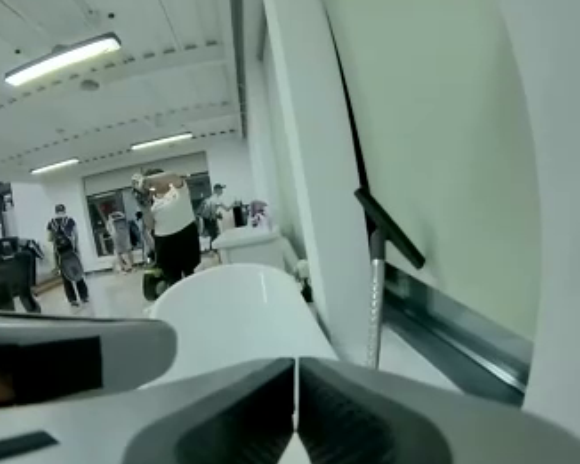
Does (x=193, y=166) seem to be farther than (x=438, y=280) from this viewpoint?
Yes

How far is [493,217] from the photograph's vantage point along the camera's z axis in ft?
1.31

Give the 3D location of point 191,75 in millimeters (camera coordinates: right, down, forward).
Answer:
(-1363, -2128, 3224)

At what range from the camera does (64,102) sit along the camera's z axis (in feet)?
9.43

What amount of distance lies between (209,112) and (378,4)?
456.5cm

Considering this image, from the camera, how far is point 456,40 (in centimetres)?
36.8

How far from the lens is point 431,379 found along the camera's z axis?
27.02 inches

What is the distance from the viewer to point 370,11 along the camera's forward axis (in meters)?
0.60

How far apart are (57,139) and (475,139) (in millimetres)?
6056

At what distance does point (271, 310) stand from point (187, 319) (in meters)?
0.41

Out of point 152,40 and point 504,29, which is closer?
point 504,29

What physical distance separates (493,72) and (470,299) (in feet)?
1.43

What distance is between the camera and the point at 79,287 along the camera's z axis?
3575 millimetres

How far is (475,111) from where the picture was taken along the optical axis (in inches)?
15.08

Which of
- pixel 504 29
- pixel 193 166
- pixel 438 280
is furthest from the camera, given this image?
pixel 193 166

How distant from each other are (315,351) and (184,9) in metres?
2.91

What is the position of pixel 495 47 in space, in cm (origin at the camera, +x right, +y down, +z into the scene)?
(31.6, -28.4, 29.6)

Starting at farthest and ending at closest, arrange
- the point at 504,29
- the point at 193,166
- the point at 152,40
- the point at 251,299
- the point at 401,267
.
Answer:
the point at 193,166 → the point at 152,40 → the point at 251,299 → the point at 401,267 → the point at 504,29

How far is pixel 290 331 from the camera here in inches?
43.56

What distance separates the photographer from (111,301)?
11.520 ft

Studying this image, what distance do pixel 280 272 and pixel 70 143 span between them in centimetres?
533.8

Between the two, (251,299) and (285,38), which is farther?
(251,299)

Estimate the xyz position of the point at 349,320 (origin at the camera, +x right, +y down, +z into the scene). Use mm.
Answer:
(229, 345, 996)
